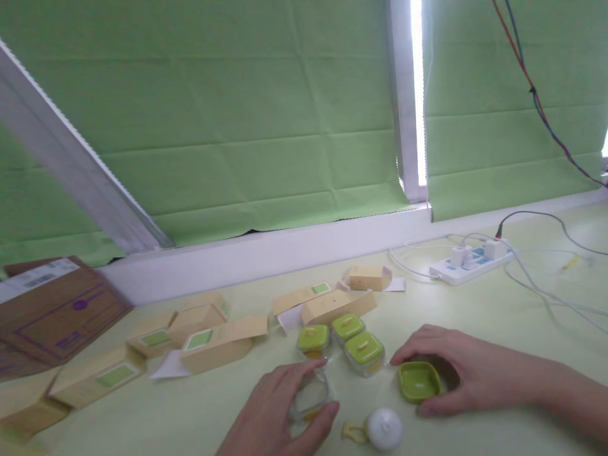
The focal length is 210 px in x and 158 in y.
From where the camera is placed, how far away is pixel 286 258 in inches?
22.61

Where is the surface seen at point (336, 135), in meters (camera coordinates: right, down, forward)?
(0.087, -0.331, 0.558)

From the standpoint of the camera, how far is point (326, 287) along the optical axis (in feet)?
1.34

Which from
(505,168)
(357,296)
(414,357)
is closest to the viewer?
(414,357)

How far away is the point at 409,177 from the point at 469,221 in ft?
0.91

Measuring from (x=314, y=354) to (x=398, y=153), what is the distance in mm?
657

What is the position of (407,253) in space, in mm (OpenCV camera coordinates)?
(280, 92, 518)

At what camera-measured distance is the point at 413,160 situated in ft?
1.84

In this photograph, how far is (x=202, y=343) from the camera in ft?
1.16

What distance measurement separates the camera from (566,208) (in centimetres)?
55.9

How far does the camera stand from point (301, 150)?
0.57 meters

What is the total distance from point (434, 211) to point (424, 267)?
24.1 centimetres

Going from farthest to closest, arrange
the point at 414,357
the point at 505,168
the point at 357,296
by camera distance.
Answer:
the point at 505,168, the point at 357,296, the point at 414,357

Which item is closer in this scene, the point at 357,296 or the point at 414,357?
the point at 414,357

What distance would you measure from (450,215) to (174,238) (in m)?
0.83

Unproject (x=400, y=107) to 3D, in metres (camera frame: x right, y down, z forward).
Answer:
(0.252, -0.425, 0.508)

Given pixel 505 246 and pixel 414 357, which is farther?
pixel 505 246

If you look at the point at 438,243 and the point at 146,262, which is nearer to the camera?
the point at 438,243

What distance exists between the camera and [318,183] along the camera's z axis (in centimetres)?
61.3

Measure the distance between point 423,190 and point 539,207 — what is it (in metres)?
0.46

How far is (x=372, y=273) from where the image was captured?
42.6 centimetres

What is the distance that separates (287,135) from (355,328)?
1.913ft

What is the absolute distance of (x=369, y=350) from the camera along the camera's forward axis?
0.25 metres
